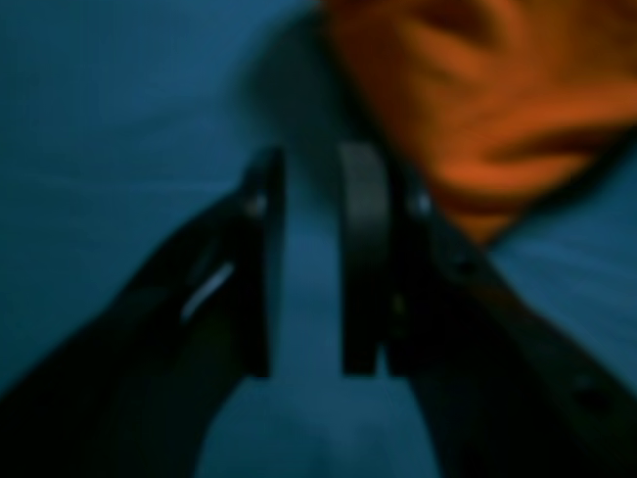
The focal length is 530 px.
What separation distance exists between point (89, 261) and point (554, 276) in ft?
0.572

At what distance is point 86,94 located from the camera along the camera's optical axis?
20.2 cm

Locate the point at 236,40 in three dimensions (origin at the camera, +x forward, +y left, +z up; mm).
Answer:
(202, 31, 75)

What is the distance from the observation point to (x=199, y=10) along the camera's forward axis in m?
0.203

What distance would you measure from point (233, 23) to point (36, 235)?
0.109m

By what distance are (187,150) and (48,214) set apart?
57mm

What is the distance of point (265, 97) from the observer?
0.202 m

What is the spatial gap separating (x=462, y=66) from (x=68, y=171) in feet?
0.485

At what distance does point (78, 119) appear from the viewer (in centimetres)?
20.2

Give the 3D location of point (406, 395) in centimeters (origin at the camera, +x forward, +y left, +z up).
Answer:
(19.7, -3.3, -5.8)

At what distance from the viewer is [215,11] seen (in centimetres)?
20.3

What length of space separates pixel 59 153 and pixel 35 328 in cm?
6.6

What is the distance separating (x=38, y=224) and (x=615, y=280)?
0.218 m

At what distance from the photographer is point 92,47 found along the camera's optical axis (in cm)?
20.3

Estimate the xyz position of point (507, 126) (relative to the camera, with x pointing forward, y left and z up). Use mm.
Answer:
(183, -66, 39)

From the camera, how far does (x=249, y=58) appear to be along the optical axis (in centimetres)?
20.2

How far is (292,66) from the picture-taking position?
7.95 inches

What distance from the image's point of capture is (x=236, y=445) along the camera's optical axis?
0.198 meters
